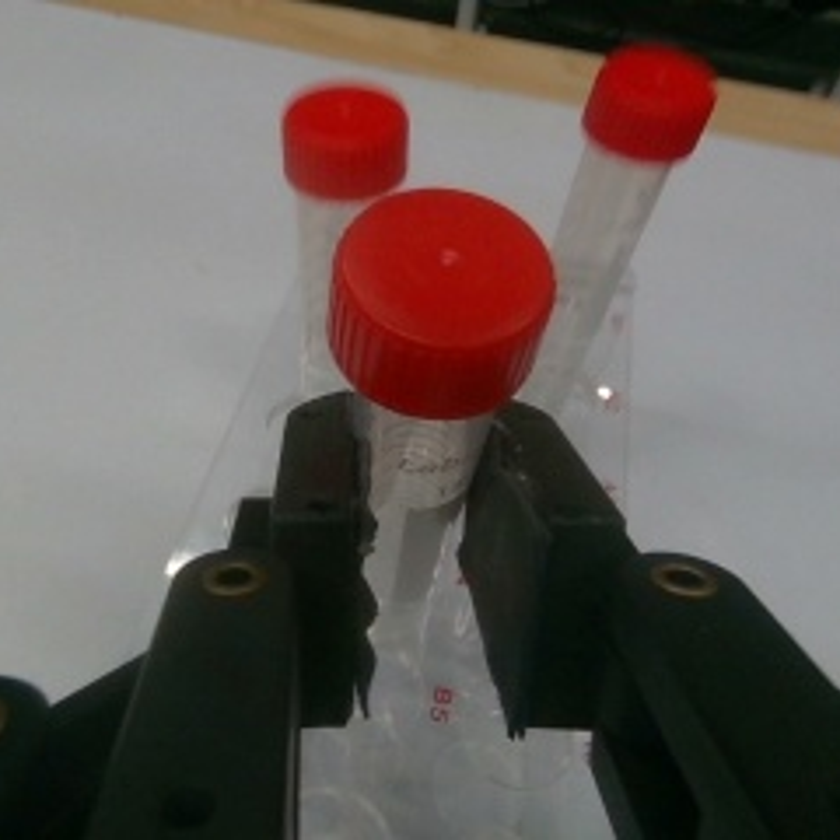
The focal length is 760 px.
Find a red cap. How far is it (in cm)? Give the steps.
Location: (446, 281)
Edge pixels: (427, 418), (456, 189)
Apparent span = sqrt((456 - 427)^2 + (418 - 189)^2) = 231 px
True span: about 2.2 cm
Depth = focal length * true span / apparent span = 760 * 2.2 / 231 = 7.2 cm
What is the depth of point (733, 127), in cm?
39.0
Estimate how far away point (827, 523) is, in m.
0.225
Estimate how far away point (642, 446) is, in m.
0.241
